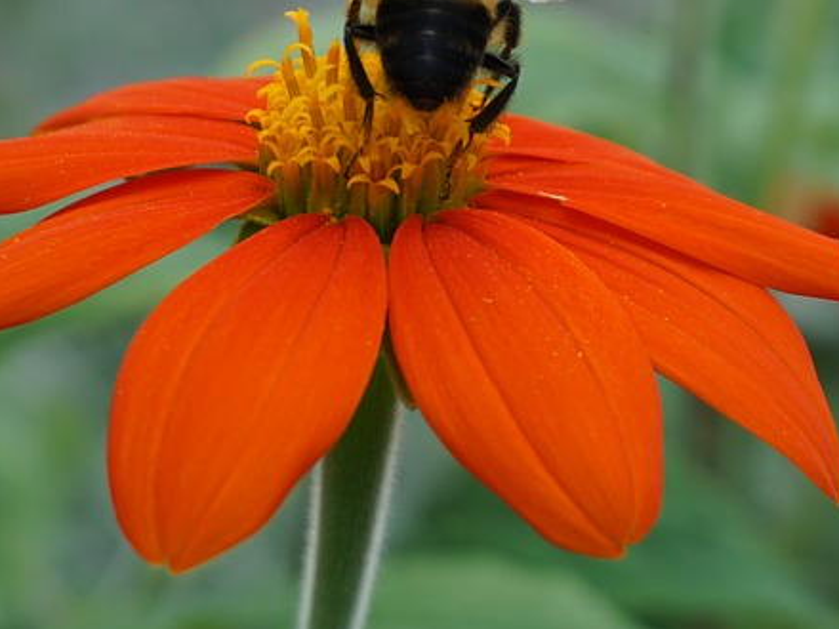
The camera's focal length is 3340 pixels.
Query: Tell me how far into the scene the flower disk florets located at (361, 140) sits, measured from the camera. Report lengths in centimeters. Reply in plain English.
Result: The depth of the flower disk florets located at (361, 140) is 25.1 centimeters.
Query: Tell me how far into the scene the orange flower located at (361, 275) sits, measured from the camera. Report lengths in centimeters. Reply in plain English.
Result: The depth of the orange flower located at (361, 275) is 23.3 centimeters.
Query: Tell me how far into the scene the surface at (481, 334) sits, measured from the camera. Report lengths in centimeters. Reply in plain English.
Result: The depth of the surface at (481, 334) is 22.8 centimeters.
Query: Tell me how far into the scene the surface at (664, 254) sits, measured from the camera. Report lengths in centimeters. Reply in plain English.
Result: The depth of the surface at (664, 254) is 24.2 centimeters.
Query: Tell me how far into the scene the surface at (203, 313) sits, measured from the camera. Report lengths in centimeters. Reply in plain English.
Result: The depth of the surface at (203, 313) is 22.6 centimeters.
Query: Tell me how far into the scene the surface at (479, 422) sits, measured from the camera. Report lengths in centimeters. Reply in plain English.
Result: The depth of the surface at (479, 422) is 22.2 centimeters.
